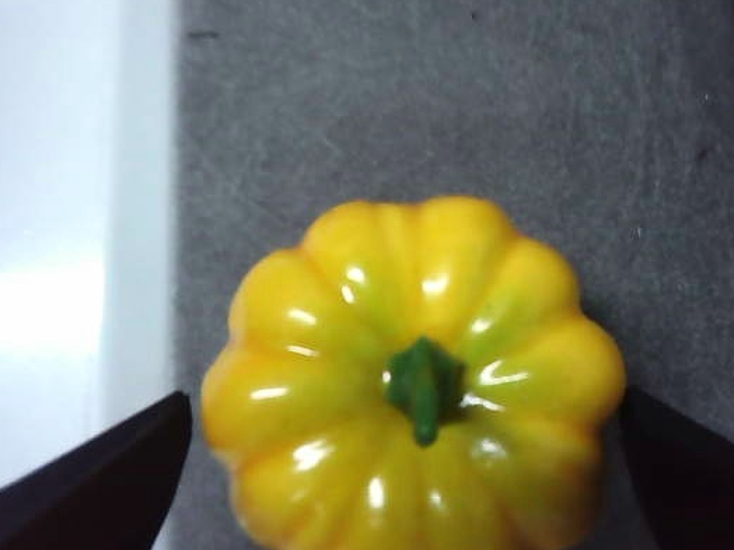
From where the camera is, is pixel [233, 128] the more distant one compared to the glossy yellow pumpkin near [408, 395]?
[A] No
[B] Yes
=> [B]
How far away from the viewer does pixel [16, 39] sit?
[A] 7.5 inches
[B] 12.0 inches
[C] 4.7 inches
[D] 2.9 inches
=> [A]
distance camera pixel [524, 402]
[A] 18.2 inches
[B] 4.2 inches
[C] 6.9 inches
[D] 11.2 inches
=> [B]
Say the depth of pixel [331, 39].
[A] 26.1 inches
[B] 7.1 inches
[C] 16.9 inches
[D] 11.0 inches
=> [B]
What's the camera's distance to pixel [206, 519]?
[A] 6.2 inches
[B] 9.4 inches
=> [A]
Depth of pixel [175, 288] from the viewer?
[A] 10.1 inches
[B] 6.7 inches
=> [B]
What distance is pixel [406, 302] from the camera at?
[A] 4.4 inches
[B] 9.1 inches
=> [A]
